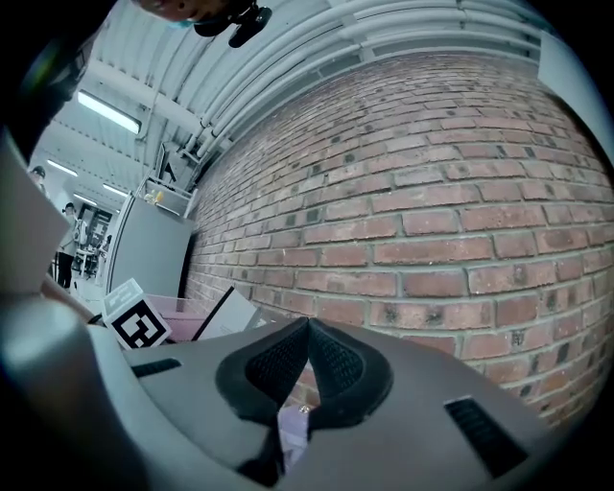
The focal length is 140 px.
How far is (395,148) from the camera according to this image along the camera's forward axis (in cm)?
30.8

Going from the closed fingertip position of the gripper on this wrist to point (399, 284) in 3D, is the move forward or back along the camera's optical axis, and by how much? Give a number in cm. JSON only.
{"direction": "forward", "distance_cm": 13.2}

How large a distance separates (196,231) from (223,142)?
135.9 cm

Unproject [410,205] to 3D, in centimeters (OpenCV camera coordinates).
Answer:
(21.5, -8.4, 26.1)

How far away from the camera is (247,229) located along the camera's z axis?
579 mm

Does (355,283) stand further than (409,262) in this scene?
Yes

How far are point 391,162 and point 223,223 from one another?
0.844 metres

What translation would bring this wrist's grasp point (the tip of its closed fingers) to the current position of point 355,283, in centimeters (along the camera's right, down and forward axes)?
(10.5, 2.6, 17.9)

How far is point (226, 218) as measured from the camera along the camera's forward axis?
748 millimetres

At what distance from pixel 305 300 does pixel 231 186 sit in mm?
902

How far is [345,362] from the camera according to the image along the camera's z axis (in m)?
0.064

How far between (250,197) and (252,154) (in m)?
0.427

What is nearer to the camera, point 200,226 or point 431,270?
point 431,270

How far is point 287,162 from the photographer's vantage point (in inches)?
22.03

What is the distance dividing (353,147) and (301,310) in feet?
1.614

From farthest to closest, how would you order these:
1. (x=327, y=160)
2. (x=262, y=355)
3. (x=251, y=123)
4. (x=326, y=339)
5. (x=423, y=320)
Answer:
1. (x=251, y=123)
2. (x=327, y=160)
3. (x=423, y=320)
4. (x=326, y=339)
5. (x=262, y=355)

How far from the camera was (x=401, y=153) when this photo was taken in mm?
296

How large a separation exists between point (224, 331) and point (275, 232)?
32.4cm

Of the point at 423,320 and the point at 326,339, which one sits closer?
the point at 326,339

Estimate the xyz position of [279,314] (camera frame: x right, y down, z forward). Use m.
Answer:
(-0.077, 0.187, 0.368)

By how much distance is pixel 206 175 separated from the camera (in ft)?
5.814

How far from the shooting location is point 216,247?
726 mm

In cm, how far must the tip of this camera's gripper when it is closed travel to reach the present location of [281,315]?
29.7

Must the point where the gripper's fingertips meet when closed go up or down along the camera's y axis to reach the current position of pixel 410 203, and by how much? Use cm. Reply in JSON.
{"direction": "up", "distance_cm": 14.1}

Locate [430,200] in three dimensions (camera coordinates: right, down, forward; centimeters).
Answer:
(25.2, -9.2, 23.9)

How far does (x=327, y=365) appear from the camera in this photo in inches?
3.02

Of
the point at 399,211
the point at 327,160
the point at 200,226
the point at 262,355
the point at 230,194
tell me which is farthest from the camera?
the point at 200,226
